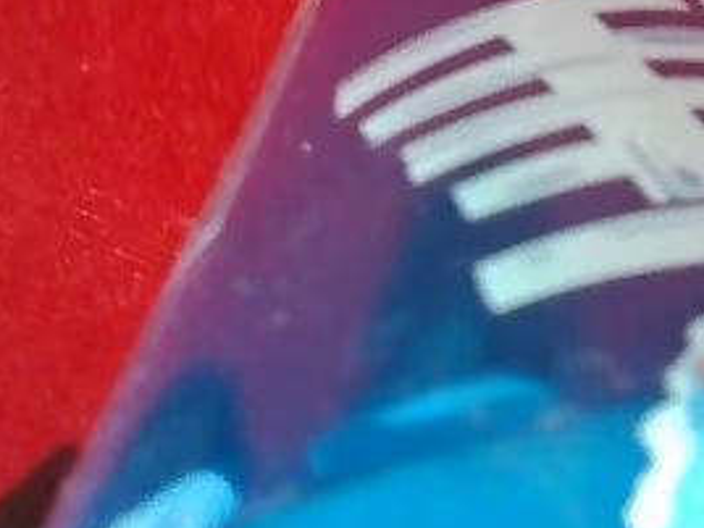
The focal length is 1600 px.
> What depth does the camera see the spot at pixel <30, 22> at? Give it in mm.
296mm
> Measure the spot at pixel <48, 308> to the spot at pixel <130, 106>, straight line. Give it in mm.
44mm
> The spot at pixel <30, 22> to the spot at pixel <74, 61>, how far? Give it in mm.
10mm
